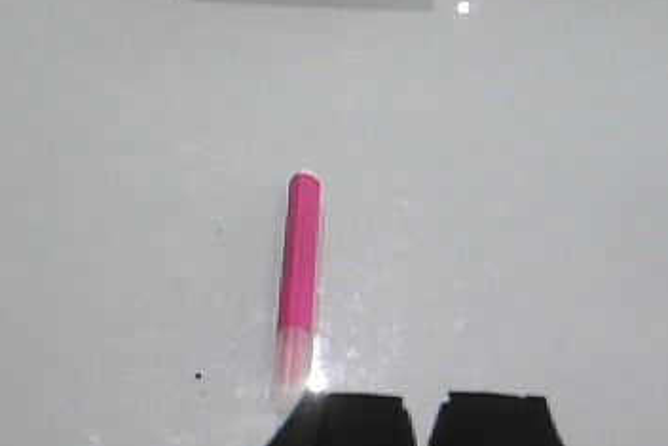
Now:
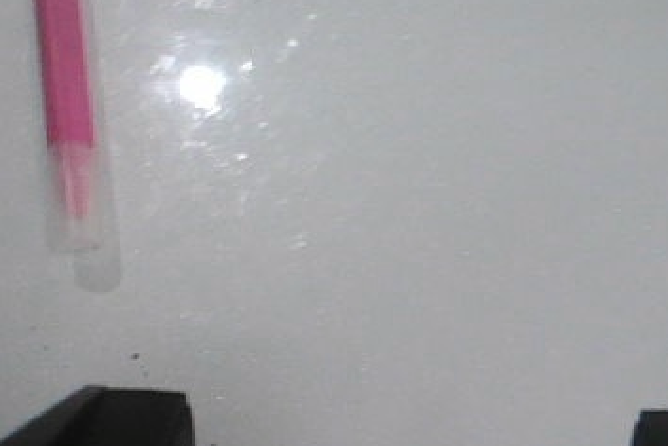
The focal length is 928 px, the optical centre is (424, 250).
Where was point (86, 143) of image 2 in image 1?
[306, 332]
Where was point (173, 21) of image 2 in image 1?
[382, 257]
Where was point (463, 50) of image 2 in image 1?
[606, 303]
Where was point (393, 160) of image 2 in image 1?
[541, 378]
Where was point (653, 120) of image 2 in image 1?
out of view
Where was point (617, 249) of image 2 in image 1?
out of view
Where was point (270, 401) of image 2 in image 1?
out of view
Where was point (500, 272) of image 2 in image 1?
out of view
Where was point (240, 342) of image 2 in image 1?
out of view
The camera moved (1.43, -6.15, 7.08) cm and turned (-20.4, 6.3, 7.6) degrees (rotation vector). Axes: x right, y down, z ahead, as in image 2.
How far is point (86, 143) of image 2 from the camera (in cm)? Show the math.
Match in image 1: (306, 332)
Lens distortion: small
Without the rotation = (306, 332) rotated by (20.4, -6.3, -7.6) degrees = (184, 17)
Parallax in y = 17 - 143 = -126 px
Pixels from centre = 17 - 250 = -233 px
Depth = (focal length * move down - pixels from centre * move ahead) / parallax = (928 * (-6.15) - (-233) * 7.08) / (-126) = (-5707.2 - (-1649.64)) / (-126) = -4057.56 / (-126) = 32.2 cm
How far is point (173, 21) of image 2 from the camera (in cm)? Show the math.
Match in image 1: (382, 257)
Lens distortion: small
Without the rotation = (382, 257) rotated by (20.4, -6.3, -7.6) degrees = (250, -75)
Parallax in y = -75 - 21 = -96 px
Pixels from centre = -75 - 250 = -325 px
Depth = (focal length * move down - pixels from centre * move ahead) / parallax = (928 * (-6.15) - (-325) * 7.08) / (-96) = (-5707.2 - (-2301)) / (-96) = -3406.2 / (-96) = 35.5 cm
